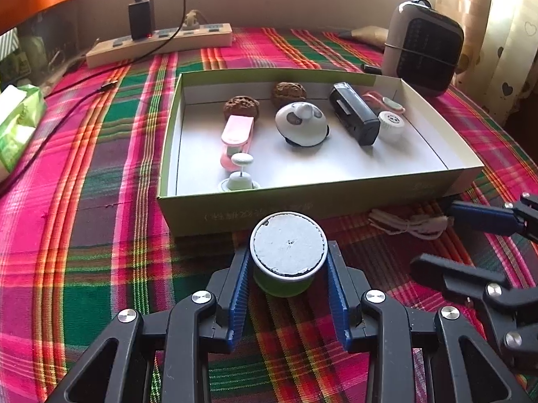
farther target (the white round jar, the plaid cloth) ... the white round jar
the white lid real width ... 3 centimetres
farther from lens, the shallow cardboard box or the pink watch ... the pink watch
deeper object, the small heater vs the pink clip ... the small heater
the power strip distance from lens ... 33 centimetres
